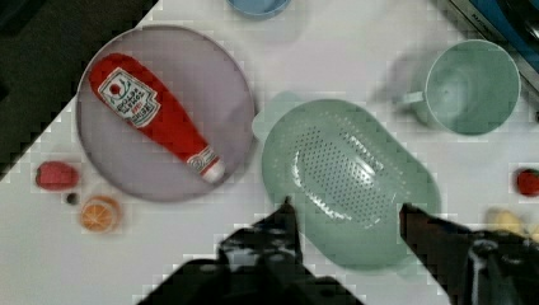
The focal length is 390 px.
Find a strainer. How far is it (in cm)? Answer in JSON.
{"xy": [350, 184], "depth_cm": 52.4}
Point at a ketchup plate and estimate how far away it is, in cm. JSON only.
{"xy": [136, 172], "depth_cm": 56.4}
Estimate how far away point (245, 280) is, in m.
0.107
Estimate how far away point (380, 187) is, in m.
0.522
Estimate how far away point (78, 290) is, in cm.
57.0
